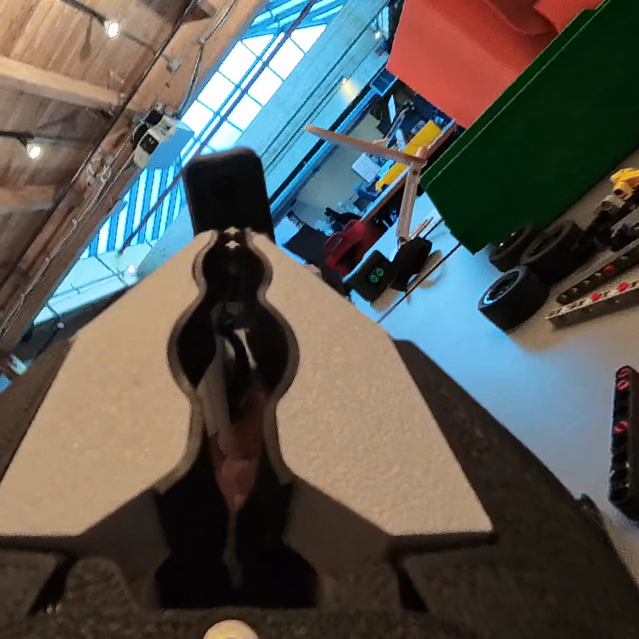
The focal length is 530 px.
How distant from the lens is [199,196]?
0.28 m

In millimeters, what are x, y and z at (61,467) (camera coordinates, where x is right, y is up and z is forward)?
(-36, -20, 68)

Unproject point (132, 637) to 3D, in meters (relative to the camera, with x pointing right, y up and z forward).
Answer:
(-0.019, -0.031, 0.050)

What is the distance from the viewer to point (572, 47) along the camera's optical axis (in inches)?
17.46

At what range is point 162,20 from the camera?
4640 mm

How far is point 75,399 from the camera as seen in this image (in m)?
0.08

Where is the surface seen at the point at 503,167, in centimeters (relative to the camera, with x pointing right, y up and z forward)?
(15.2, 13.3, 48.0)

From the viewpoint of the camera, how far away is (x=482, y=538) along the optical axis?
0.07 meters

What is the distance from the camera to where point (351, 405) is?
8.4cm

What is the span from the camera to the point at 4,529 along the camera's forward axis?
0.06 meters

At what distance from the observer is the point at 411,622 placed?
0.06 metres

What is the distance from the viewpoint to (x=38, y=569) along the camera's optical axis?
2.28 inches
